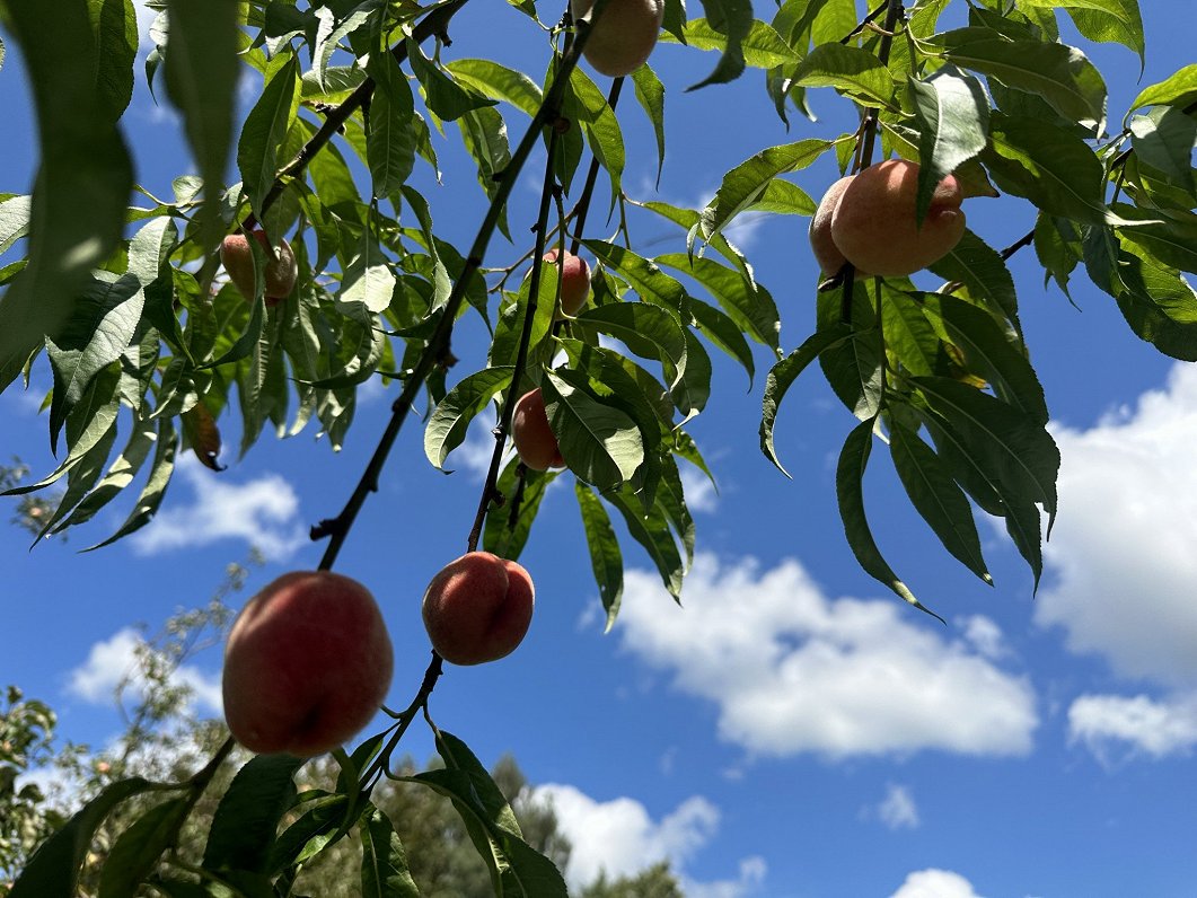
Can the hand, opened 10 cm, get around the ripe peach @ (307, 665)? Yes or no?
Yes
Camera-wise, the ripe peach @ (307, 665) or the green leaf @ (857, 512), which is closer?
The ripe peach
